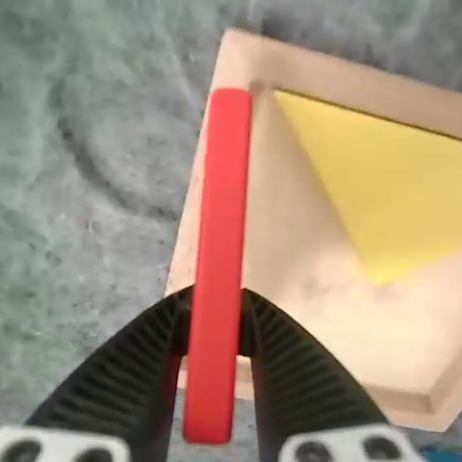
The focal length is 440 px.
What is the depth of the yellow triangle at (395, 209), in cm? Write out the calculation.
Actual size ≈ 4.8 cm
Endpoints: (376, 282), (418, 129)
Size in the image = √((418 − 376)² + (282 − 129)²) = 159 px
Depth = focal length × actual size / size in the image = 440 × 4.8 / 159 = 13.3 cm
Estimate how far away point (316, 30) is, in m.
0.111
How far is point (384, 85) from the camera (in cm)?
11.0
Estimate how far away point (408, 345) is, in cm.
16.2
